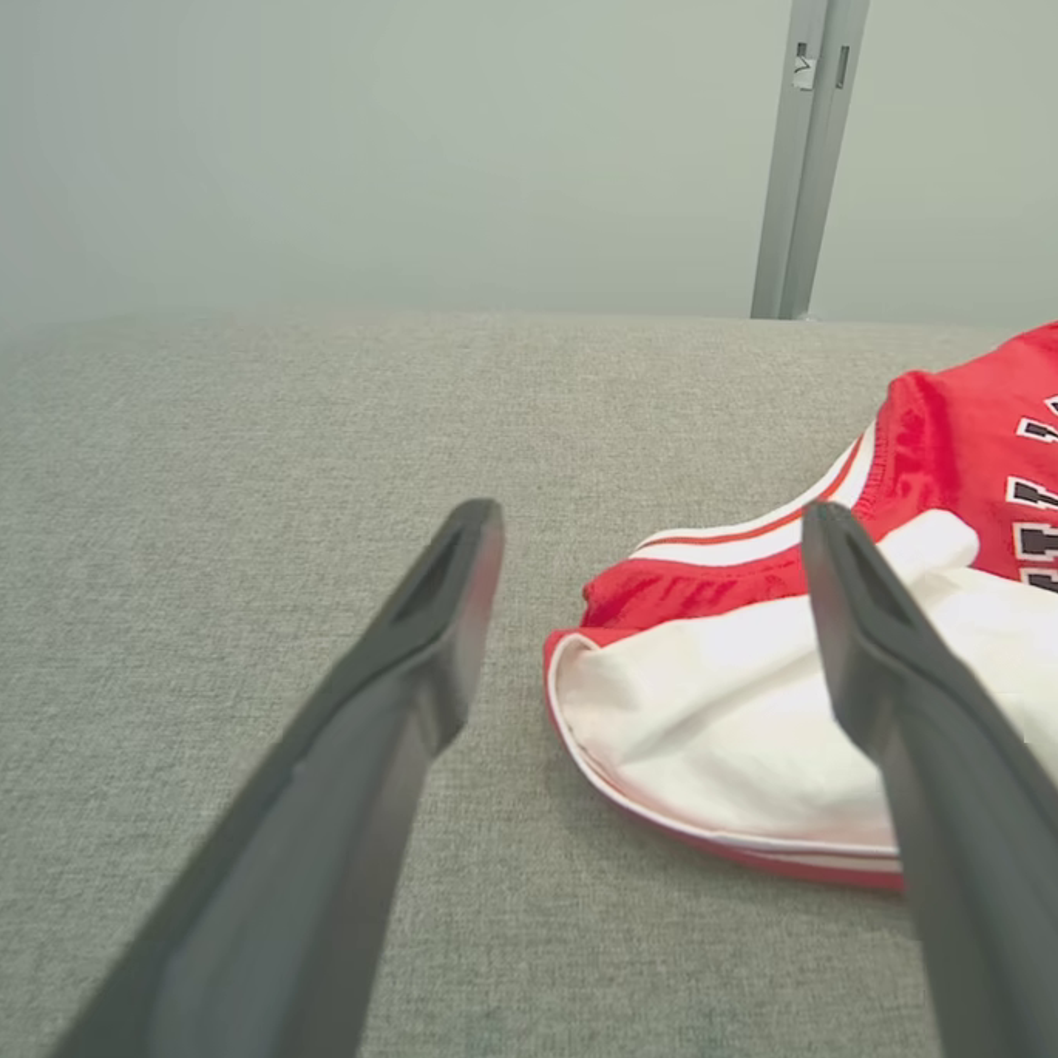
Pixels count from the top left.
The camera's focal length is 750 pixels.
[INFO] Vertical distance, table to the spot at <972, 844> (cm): 13
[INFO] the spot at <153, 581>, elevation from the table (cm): 0
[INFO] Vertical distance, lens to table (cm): 19
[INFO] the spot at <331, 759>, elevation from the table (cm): 13
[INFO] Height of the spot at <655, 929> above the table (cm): 0
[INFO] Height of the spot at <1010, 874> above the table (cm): 13
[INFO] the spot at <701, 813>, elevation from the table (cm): 2
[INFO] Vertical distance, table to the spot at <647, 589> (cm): 3
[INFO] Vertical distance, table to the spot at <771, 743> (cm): 3
